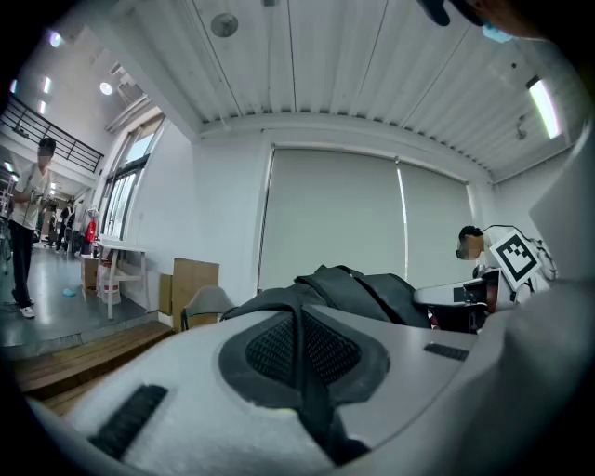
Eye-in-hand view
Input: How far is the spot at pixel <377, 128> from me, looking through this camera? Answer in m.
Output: I'd say 1.428 m.
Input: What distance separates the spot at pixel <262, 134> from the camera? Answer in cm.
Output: Roughly 156.1 cm from the viewpoint.
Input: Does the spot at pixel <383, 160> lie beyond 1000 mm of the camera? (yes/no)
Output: Yes.
